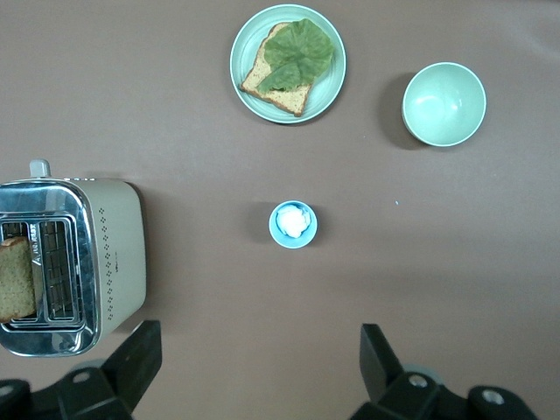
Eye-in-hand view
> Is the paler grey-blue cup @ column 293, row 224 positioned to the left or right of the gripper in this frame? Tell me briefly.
Easy: right.
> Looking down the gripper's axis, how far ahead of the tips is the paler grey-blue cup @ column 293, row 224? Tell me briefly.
Roughly 42.8 cm ahead of the tips.
